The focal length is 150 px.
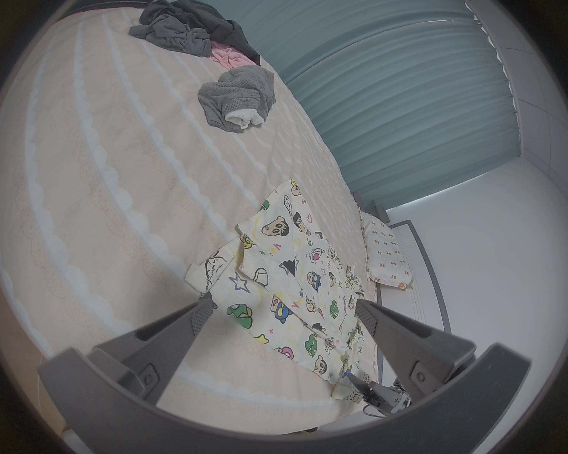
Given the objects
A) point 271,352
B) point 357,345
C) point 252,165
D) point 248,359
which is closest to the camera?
point 248,359

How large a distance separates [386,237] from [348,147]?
2.984 feet

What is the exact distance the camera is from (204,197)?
0.591ft

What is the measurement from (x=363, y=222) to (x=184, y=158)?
1.297m

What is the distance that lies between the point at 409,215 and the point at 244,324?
1.815 meters

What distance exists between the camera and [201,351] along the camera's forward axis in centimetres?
11.4

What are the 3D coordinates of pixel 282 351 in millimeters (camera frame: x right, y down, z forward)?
(0, 179, 183)

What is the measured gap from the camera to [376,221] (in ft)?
3.925

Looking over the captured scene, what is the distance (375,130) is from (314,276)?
1.496 m

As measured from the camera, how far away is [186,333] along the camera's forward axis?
0.060 m

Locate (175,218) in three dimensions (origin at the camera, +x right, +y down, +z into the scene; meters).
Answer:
(-0.114, -0.009, 0.143)

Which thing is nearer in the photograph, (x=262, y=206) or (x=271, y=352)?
(x=271, y=352)

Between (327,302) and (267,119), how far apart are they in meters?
0.540

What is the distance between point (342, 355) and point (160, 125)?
0.570m

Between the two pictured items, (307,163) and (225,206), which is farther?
(307,163)

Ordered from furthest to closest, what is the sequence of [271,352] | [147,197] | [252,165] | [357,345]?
[357,345]
[252,165]
[271,352]
[147,197]

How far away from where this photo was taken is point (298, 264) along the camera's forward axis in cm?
28.8

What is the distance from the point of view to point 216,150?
220 millimetres

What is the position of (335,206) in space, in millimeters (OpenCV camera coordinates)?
(237, -92, 667)

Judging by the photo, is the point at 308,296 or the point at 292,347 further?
the point at 308,296

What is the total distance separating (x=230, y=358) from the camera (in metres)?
0.133

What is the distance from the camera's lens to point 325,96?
1.061 m

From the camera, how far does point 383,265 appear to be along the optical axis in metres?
0.870
